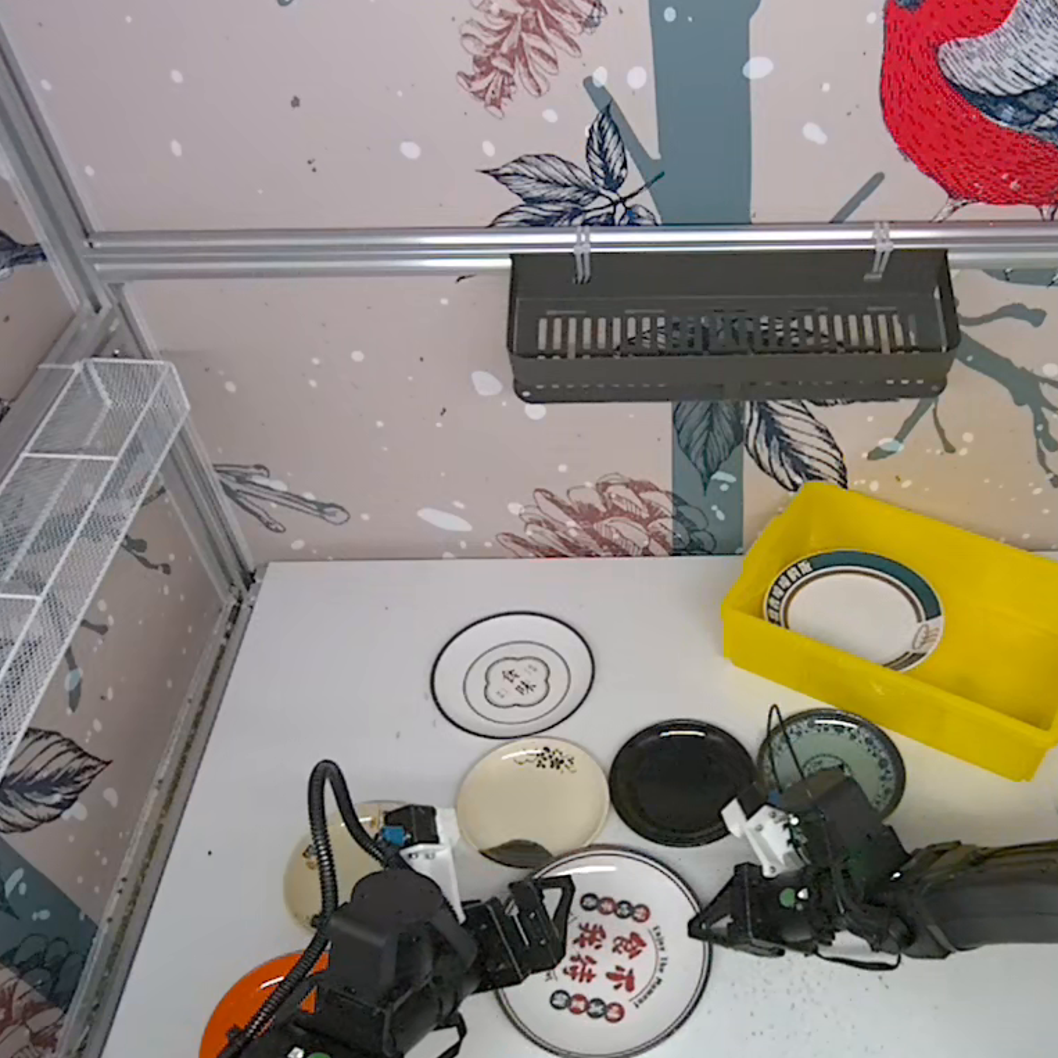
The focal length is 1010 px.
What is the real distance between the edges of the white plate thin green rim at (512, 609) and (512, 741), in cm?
16.6
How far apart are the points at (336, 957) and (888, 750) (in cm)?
62.6
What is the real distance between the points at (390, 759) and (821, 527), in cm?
56.8
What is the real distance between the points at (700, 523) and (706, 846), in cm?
45.2
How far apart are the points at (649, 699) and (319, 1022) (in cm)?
54.9
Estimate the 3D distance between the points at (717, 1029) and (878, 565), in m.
0.58
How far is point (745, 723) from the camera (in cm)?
109.2
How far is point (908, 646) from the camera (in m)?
1.12
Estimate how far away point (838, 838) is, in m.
0.77
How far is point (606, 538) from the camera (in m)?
1.27
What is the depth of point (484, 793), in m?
1.03
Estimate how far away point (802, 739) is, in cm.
107.6
